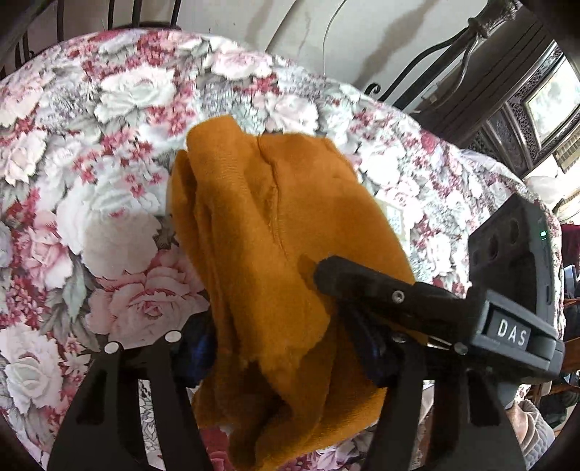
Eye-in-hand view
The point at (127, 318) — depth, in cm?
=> roughly 13.3 cm
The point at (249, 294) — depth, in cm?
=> roughly 9.3 cm
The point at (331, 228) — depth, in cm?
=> roughly 12.9 cm
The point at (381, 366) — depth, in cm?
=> roughly 6.6 cm
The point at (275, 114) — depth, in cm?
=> roughly 22.9 cm
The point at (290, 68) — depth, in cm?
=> roughly 26.7 cm
